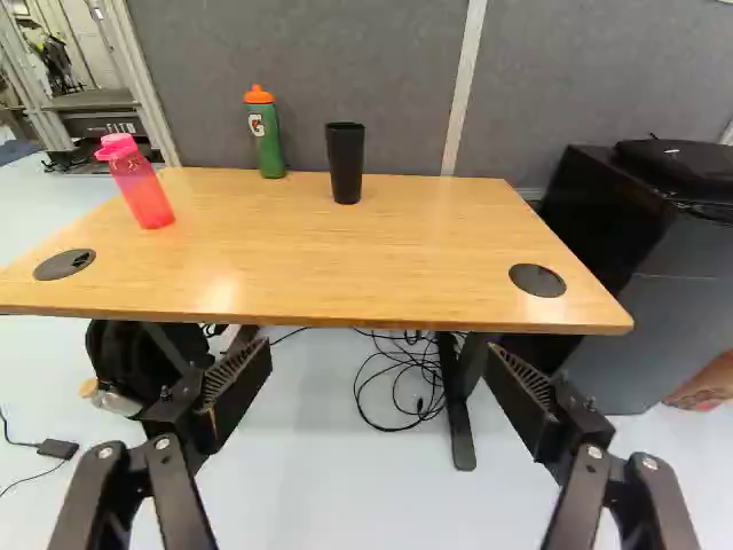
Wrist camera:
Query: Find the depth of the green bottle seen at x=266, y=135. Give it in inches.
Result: 28.3 inches
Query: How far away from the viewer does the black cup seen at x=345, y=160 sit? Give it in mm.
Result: 607 millimetres
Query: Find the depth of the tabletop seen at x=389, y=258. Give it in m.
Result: 0.510 metres
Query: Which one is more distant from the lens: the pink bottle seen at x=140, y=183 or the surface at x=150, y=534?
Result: The surface at x=150, y=534
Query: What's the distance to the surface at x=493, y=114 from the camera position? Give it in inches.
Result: 30.1 inches
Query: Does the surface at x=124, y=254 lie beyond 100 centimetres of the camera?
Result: No
